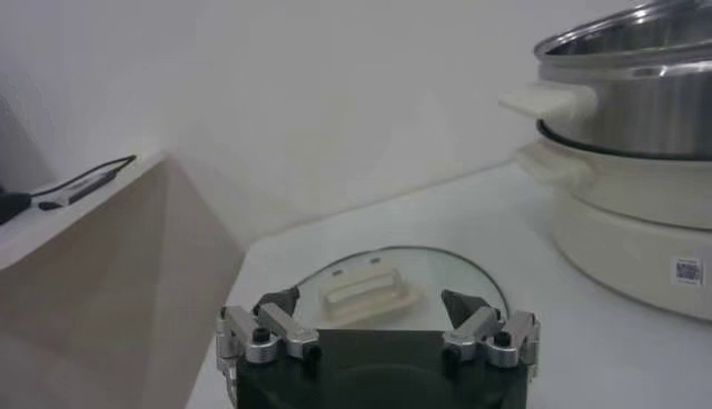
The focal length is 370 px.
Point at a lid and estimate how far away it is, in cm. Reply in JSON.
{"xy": [374, 291], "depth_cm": 38.1}
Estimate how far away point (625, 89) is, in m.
0.249
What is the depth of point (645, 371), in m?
0.274
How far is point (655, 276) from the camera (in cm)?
29.4
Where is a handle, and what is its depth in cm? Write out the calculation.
Pixel: (550, 101)
Endpoints: (505, 95), (596, 107)
Size in the image = sqrt((596 - 505)**2 + (107 - 95)**2) = 92 px
Actual size ~ 7.7 cm
Depth = focal length * actual size / size in the image = 370 * 7.7 / 92 = 31.0 cm
